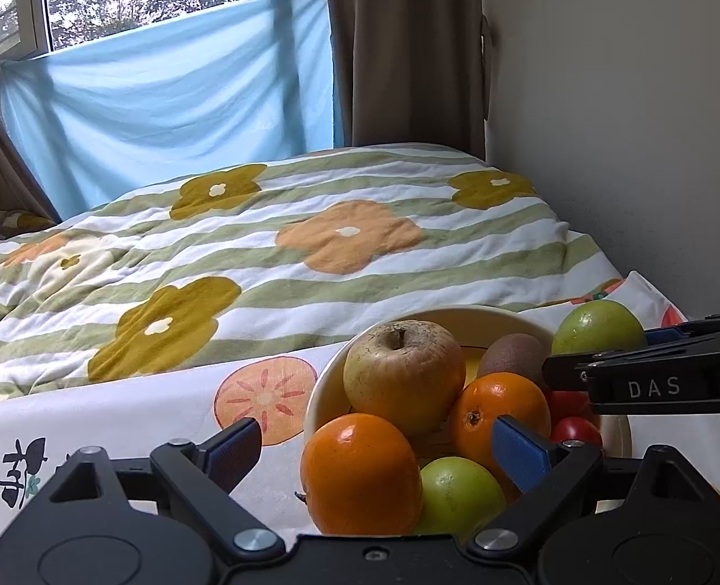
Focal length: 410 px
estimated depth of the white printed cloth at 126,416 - 11 in.
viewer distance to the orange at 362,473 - 6 in.
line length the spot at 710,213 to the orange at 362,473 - 32 in.
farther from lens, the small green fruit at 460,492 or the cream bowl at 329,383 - The cream bowl.
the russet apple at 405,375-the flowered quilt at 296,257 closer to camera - The russet apple.
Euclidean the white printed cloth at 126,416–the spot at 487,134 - 55 in.
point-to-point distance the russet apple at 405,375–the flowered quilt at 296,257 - 23 in.
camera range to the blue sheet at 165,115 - 50 in.
